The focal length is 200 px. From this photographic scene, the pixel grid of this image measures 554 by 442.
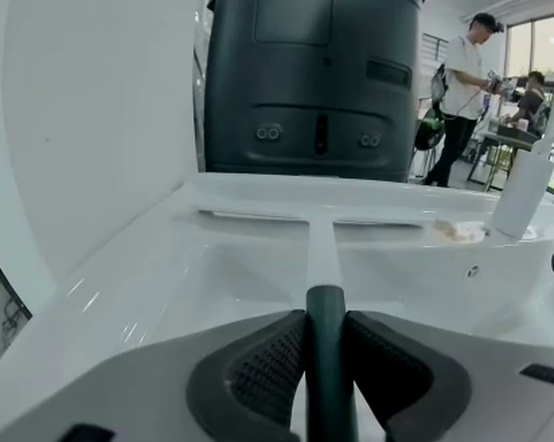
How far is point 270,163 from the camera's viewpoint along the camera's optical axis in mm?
454

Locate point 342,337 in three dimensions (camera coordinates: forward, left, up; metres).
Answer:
(0.097, -0.033, -0.064)

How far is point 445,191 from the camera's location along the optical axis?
0.221 metres

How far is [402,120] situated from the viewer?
0.394m

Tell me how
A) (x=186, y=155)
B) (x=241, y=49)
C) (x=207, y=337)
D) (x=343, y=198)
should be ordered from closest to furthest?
1. (x=207, y=337)
2. (x=343, y=198)
3. (x=186, y=155)
4. (x=241, y=49)

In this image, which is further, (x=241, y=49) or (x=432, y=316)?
(x=241, y=49)

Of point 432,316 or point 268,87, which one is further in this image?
point 268,87

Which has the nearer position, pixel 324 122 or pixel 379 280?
pixel 379 280

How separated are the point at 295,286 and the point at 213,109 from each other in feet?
1.399

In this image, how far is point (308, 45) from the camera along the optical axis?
0.329 meters

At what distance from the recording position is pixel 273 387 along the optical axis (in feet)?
0.254

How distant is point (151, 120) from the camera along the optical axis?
193 mm

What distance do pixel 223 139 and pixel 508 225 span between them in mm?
545

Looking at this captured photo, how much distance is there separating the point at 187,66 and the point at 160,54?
0.206 ft

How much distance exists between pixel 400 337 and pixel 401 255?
124 mm

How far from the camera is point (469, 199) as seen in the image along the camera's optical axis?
0.212 metres

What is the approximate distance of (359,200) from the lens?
0.229 metres

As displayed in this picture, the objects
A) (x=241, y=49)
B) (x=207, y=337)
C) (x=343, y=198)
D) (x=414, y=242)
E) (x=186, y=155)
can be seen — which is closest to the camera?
(x=207, y=337)

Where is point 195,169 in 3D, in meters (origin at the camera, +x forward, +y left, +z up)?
(0.303, 0.124, 0.075)

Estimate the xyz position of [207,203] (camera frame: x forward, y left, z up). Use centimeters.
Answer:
(22.8, 7.7, 1.9)

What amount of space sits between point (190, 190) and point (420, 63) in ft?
1.892

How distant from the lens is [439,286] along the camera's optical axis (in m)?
0.177

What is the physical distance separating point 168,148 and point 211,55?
320mm
